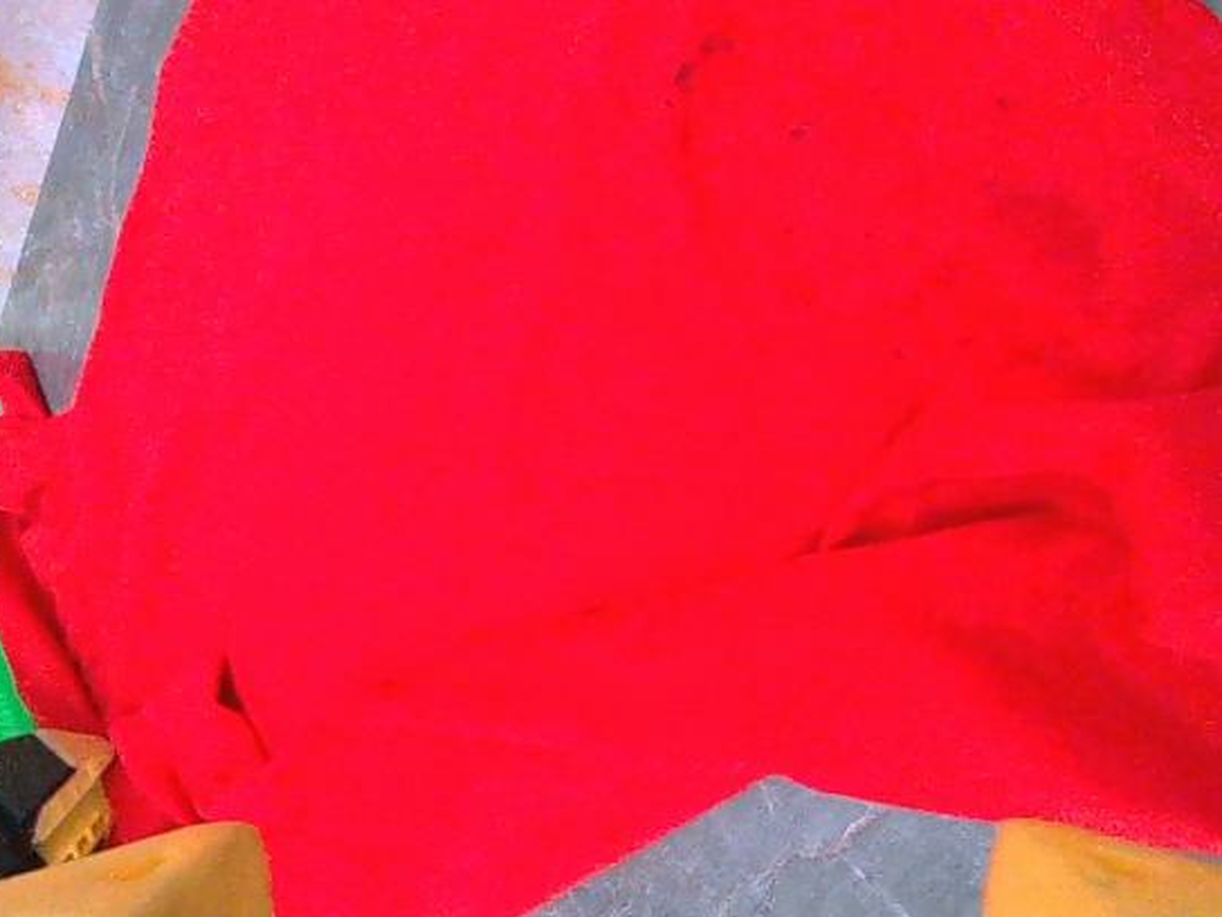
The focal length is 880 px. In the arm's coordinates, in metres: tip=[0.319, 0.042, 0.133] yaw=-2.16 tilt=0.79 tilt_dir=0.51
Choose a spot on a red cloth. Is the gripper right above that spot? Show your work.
Red cloth: pixel (616, 414)
Going straight down, the gripper lands at: (987, 661)
Error right in the image ≈ -0.097 m
Error up in the image ≈ 0.048 m
Image right, in the arm's axes = (cos(yaw), sin(yaw)) = (cos(-2.16), sin(-2.16)) = (-0.556, -0.831)
Image up, in the arm's axes = (-sin(yaw), cos(yaw)) = (0.831, -0.556)
Move = error right · image right + error up · image up = -0.097 · (-0.556, -0.831) + 0.048 · (0.831, -0.556) = (0.094, 0.054) m
Target = tip + move = (0.319, 0.042) + (0.094, 0.054) = (0.413, 0.096) m
Distance to move = √(0.094² + 0.054²) = 0.108 m
Lined up (within 0.02 m)? 0.108 ≥ 0.02, so no
